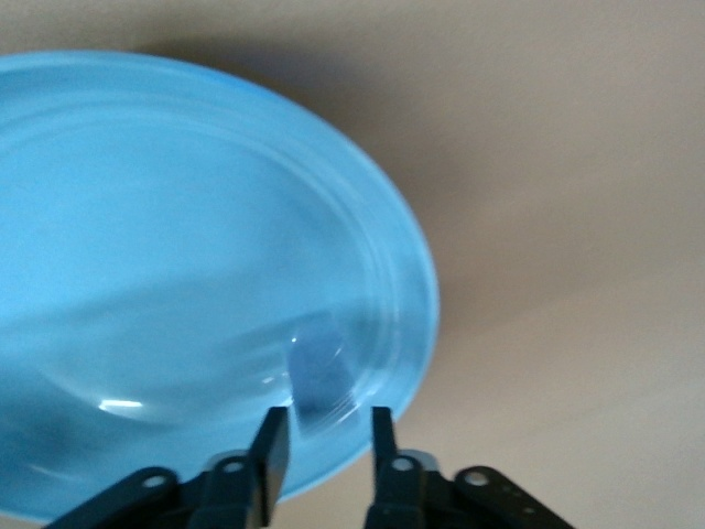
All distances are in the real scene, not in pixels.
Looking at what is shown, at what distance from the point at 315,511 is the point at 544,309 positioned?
0.595 ft

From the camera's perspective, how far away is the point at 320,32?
13.5 cm

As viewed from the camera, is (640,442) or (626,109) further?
(640,442)

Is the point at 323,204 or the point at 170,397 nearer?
the point at 323,204

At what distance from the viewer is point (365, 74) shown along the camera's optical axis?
5.68 inches

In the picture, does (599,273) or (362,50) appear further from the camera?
(599,273)

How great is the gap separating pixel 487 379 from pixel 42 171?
0.220m

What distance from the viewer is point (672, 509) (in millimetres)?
381

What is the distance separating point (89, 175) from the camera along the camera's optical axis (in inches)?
5.31

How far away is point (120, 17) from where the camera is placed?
12.2 centimetres

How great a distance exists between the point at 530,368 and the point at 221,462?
182 mm

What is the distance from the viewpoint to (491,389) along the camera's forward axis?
0.241 m

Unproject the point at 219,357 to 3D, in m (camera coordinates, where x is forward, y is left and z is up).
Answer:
(0.182, 0.058, -0.038)

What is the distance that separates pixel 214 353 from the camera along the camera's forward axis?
180 mm

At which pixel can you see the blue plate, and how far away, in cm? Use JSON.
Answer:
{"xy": [166, 277], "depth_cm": 15.8}

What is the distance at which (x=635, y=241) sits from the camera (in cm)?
21.0

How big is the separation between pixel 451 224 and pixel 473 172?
0.91 inches

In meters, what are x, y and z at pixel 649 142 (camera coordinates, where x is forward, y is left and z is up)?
(0.184, -0.127, 0.055)
